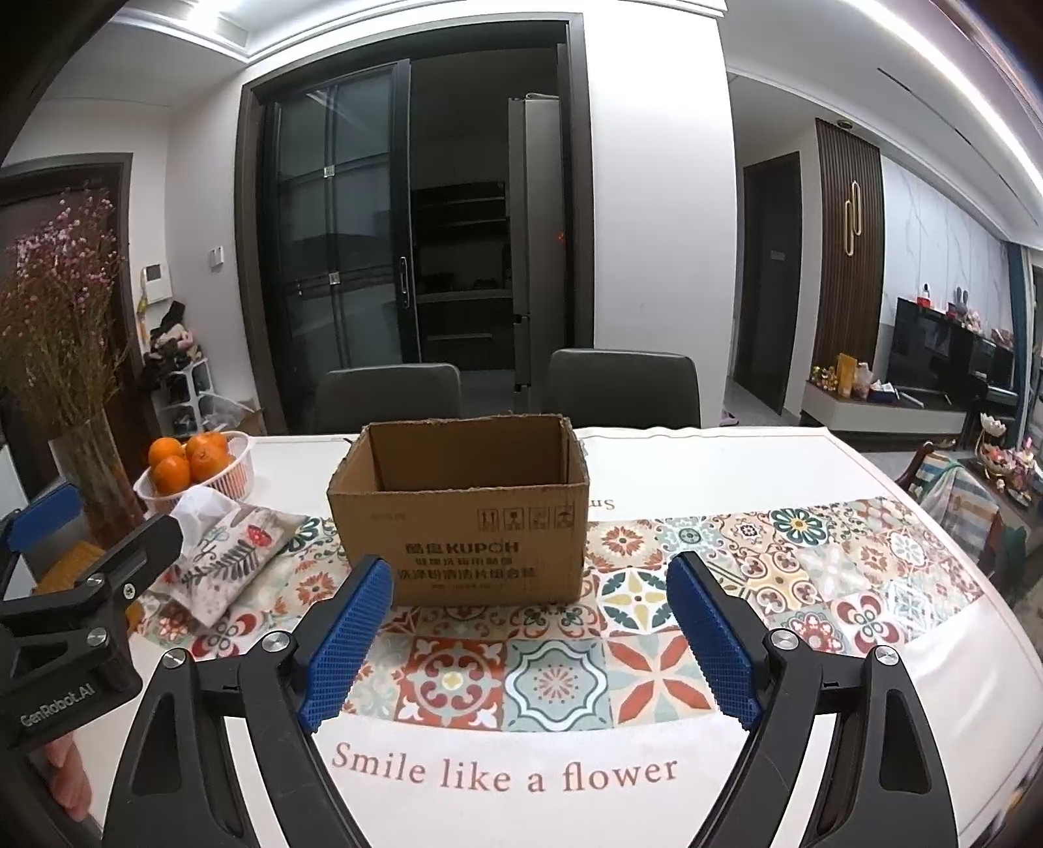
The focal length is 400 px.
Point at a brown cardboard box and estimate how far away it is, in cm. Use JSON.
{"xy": [472, 511], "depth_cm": 32.5}
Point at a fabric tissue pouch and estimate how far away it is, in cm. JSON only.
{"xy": [233, 552], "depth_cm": 37.6}
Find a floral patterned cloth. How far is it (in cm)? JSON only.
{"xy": [856, 575], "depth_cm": 36.5}
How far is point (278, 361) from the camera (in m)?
1.638
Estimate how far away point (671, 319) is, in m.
1.447
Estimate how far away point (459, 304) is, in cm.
323.3
